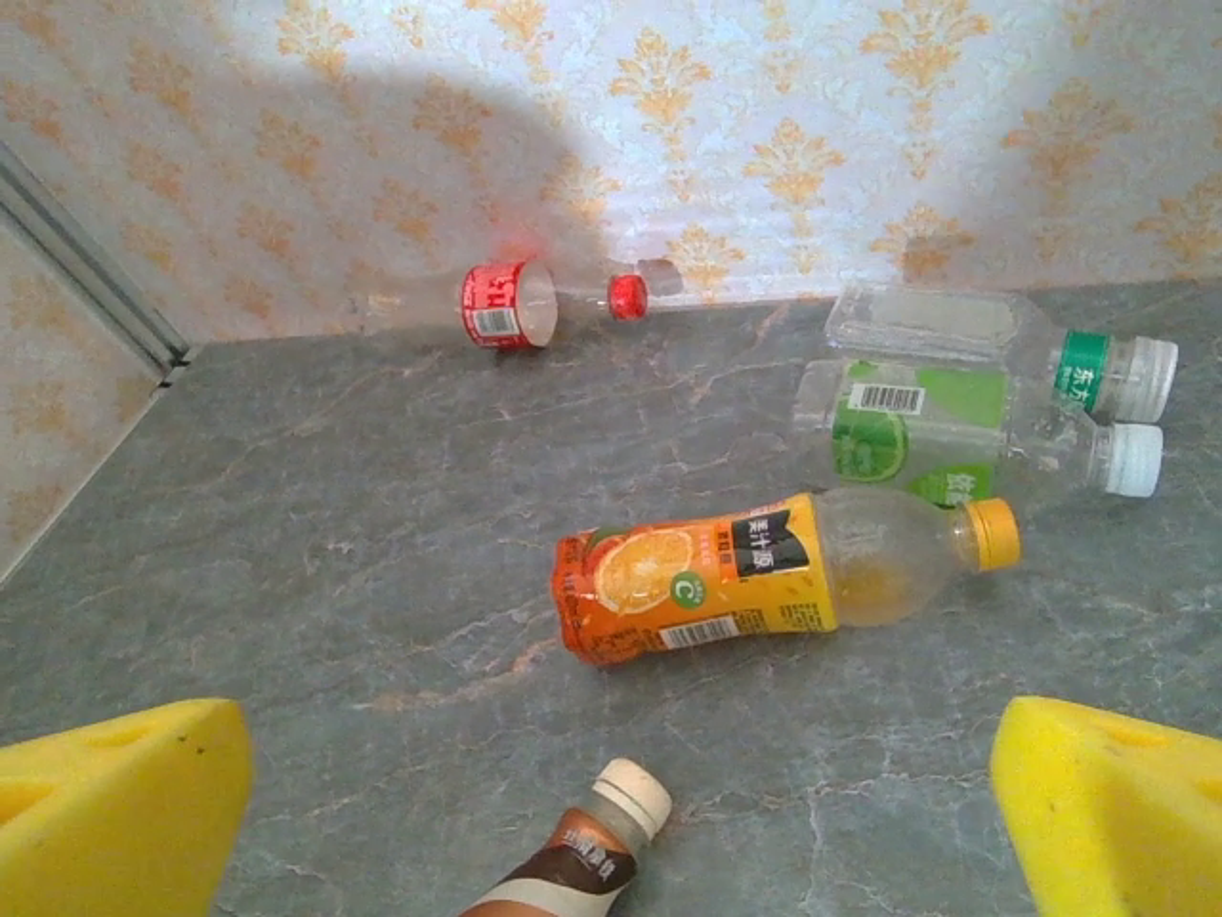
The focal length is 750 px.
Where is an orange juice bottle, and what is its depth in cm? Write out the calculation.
Pixel: (854, 554)
Edges: (555, 600), (1018, 533)
Size in the image = √((1018 − 555)² + (600 − 533)²) = 468 px
True size ≈ 20.2 cm
Depth = focal length × true size / size in the image = 750 × 20.2 / 468 = 32.4 cm
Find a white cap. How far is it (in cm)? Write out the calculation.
Pixel: (625, 784)
Edges: (604, 768), (665, 820)
Size in the image = √((665 − 604)² + (820 − 768)²) = 80 px
True size ≈ 3.2 cm
Depth = focal length × true size / size in the image = 750 × 3.2 / 80 = 30.0 cm
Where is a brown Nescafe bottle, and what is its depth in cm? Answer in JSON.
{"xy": [583, 868], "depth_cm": 28.1}
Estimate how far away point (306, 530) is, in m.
0.503
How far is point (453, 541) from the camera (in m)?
0.458
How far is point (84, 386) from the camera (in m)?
0.701
